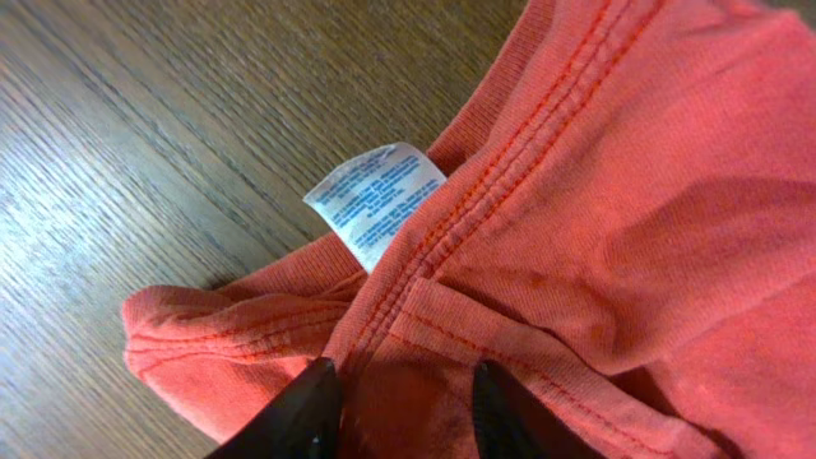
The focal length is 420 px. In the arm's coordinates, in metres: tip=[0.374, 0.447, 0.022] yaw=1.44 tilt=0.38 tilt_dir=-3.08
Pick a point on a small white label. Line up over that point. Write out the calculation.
Small white label: pixel (372, 191)
Where the gripper would land: (404, 375)
Gap right in the image ≈ -0.010 m
Gap up in the image ≈ 0.043 m
Image right, in the arm's axes = (cos(yaw), sin(yaw)) = (cos(1.44), sin(1.44)) = (0.130, 0.991)
Image up, in the arm's axes = (-sin(yaw), cos(yaw)) = (-0.991, 0.130)
Move = gap right × image right + gap up × image up = -0.010 × (0.130, 0.991) + 0.043 × (-0.991, 0.130) = (-0.044, -0.004) m
Goal = tip + move = (0.374, 0.447) + (-0.044, -0.004) = (0.330, 0.443) m
Distance to move = √((-0.044)² + (-0.004)²) = 0.044 m
Lined up already (within 0.02 m)? 0.044 ≥ 0.02, so no
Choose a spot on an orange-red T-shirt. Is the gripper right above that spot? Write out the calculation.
Orange-red T-shirt: pixel (599, 263)
Where the gripper would land: (404, 375)
Gap right in the image ≈ 0.043 m
Gap up in the image ≈ 0.027 m
Image right, in the arm's axes = (cos(yaw), sin(yaw)) = (cos(1.44), sin(1.44)) = (0.130, 0.991)
Image up, in the arm's axes = (-sin(yaw), cos(yaw)) = (-0.991, 0.130)
Move = gap right × image right + gap up × image up = 0.043 × (0.130, 0.991) + 0.027 × (-0.991, 0.130) = (-0.021, 0.046) m
Goal = tip + move = (0.374, 0.447) + (-0.021, 0.046) = (0.353, 0.493) m
Distance to move = √((-0.021)² + 0.046²) = 0.051 m
Lined up (within 0.02 m)? 0.051 ≥ 0.02, so no
